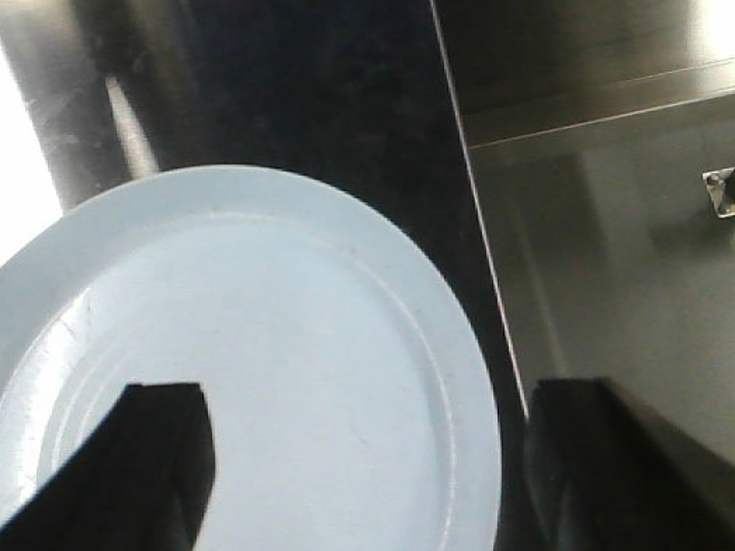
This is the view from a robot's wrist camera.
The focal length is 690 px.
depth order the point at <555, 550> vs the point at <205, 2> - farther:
the point at <205, 2>
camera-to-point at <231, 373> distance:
23.7 cm
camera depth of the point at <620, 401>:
10.2 cm
